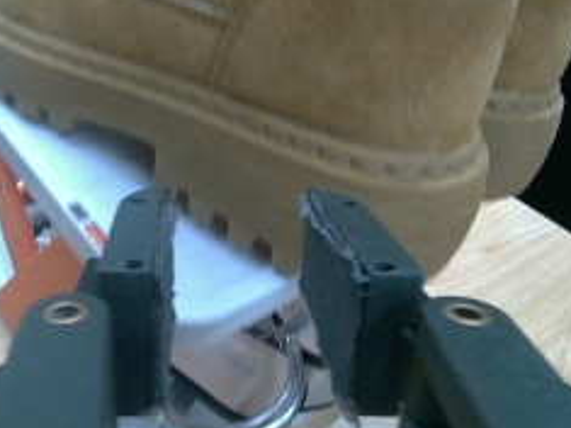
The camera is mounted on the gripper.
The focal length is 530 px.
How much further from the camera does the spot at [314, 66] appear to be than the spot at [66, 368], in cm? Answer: 10.8 centimeters.
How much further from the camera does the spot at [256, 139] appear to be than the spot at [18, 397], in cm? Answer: 12.1 centimeters.
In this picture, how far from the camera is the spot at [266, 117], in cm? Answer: 17.5 centimeters.
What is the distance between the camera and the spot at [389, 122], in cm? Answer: 17.4 centimeters.
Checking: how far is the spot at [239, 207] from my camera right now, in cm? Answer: 18.3 centimeters.
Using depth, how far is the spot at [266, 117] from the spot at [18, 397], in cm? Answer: 13.4 centimeters.
